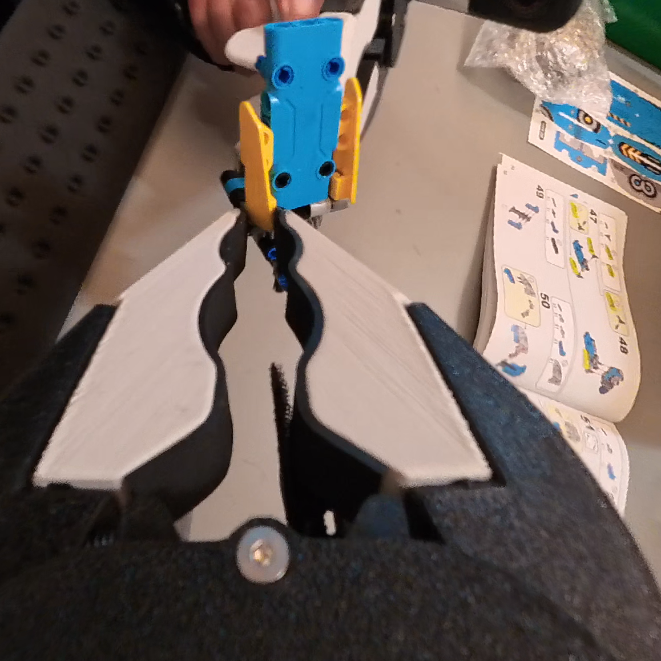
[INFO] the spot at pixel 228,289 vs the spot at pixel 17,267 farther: the spot at pixel 17,267
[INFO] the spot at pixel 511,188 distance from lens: 15.1 inches
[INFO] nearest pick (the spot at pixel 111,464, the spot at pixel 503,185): the spot at pixel 111,464
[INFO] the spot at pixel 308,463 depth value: 3.1 inches
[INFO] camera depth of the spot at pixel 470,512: 2.6 inches
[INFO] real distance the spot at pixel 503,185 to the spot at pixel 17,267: 13.9 inches
